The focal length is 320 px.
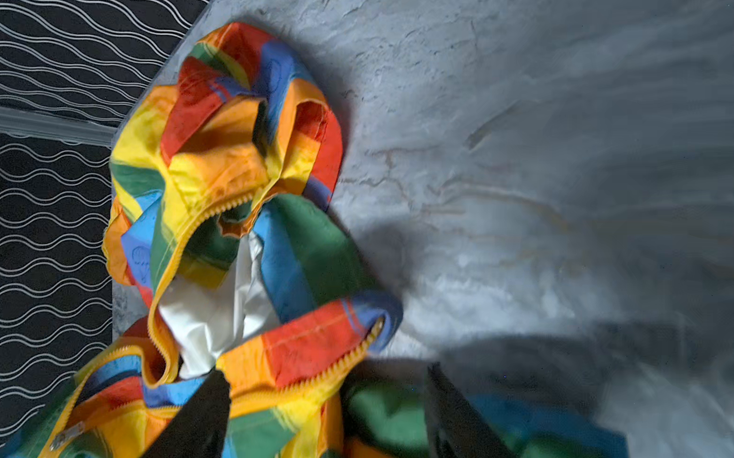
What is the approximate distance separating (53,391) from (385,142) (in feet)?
2.474

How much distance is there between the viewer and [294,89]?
179mm

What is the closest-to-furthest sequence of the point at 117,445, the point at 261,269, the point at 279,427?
the point at 279,427
the point at 261,269
the point at 117,445

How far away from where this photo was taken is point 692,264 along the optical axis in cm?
11.3

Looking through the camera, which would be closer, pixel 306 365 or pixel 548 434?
pixel 548 434

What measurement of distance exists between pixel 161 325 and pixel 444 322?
19.3 centimetres

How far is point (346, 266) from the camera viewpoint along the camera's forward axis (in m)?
0.185

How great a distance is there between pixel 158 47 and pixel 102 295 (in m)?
0.485

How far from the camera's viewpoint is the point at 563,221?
0.432ft

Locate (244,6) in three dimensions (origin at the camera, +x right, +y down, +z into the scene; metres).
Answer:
(-0.113, -0.191, 0.265)

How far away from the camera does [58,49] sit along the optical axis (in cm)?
38.4

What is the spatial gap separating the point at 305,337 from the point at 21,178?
2.388ft

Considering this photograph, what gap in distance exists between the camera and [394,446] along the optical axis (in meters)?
0.149

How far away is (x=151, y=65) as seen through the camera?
44.6 centimetres

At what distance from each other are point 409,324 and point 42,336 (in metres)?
0.721

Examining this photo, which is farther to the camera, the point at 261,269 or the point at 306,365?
the point at 261,269

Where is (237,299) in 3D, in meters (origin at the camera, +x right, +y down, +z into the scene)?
(-0.091, 0.046, 0.213)

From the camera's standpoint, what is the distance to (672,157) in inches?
4.50

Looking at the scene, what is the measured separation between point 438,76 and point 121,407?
40.7 centimetres

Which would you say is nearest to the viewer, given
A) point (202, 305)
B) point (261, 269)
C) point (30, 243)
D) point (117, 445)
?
point (261, 269)

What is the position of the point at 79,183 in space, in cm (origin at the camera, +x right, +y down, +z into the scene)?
(-59.8, -8.8, 57.9)

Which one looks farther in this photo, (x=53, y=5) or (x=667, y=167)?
(x=53, y=5)

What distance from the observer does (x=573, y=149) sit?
0.129 meters
